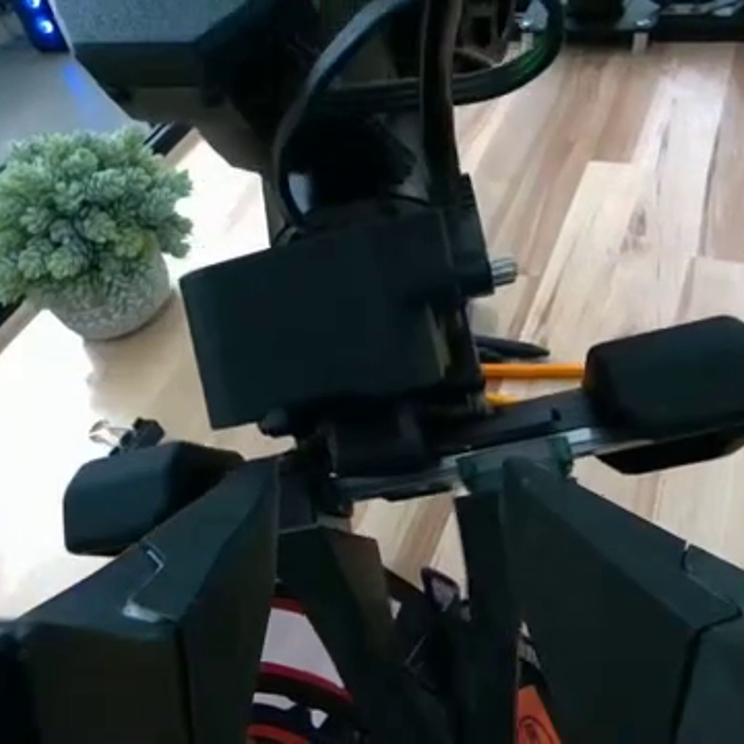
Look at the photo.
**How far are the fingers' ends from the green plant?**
38.3 cm

